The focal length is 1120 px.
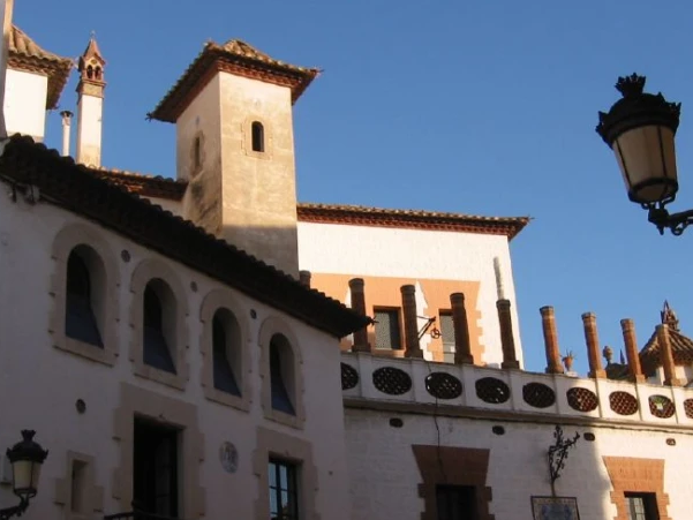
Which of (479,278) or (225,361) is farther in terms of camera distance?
(479,278)

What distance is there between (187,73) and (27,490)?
14.2 meters

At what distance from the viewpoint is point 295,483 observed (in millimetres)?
15693

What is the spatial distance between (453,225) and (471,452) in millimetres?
8208

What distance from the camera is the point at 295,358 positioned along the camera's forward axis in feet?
54.0

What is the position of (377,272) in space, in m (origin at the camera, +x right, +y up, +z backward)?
(0.72, -0.29, -26.11)

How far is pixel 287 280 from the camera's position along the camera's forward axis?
16.1 metres

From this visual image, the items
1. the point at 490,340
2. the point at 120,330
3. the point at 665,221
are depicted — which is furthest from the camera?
the point at 490,340

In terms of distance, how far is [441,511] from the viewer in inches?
770

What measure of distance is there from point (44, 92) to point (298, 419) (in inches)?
324

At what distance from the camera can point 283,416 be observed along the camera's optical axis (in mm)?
15639

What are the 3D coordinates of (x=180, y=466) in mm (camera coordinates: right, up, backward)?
(-1995, -2481, -13565)

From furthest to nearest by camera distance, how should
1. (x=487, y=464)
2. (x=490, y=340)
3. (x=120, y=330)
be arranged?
(x=490, y=340) > (x=487, y=464) > (x=120, y=330)

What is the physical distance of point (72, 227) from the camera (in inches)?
507

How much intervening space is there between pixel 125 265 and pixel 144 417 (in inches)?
73.3

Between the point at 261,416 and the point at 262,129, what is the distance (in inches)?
344

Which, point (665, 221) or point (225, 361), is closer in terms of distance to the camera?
point (665, 221)

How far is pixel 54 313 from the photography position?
12195 mm

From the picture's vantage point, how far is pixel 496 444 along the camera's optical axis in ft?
67.0

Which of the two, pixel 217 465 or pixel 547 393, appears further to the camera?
pixel 547 393

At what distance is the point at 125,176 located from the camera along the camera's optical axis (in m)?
22.3

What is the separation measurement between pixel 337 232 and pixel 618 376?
9.51 meters

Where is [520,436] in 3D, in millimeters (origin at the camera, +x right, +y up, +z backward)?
(3227, -3270, -20753)
